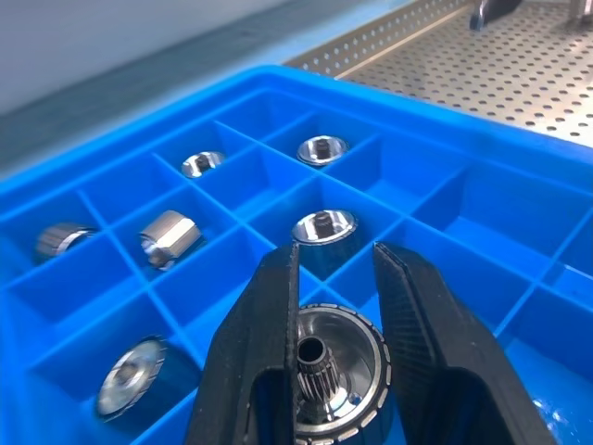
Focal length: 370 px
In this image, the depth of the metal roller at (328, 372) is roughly 0.086 m.
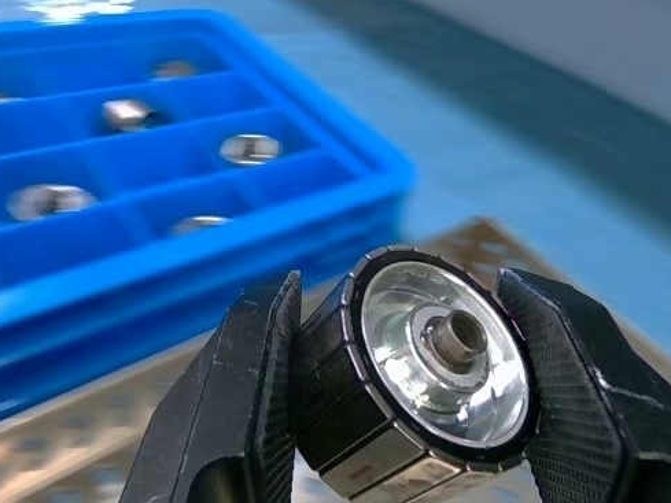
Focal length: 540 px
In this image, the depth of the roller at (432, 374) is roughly 0.078 m.
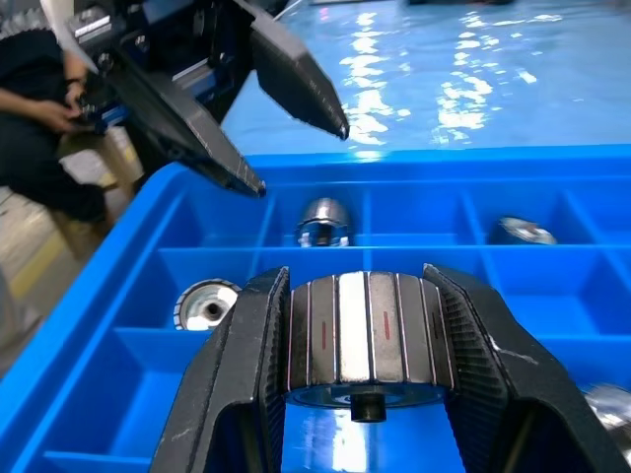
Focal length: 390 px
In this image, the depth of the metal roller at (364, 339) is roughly 0.071 m.
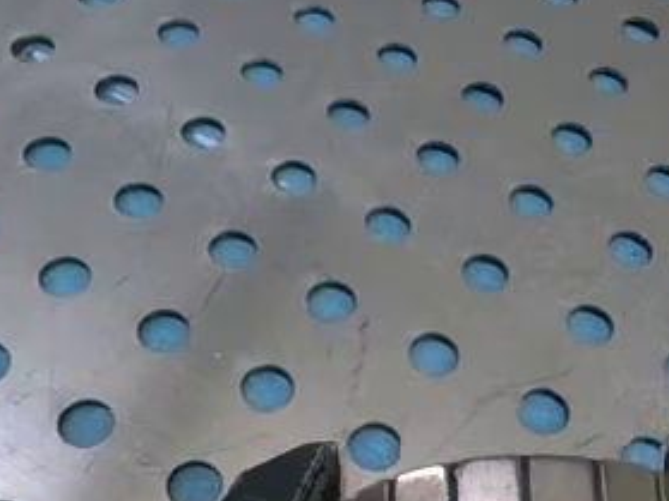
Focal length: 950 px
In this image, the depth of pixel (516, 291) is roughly 0.135 m.
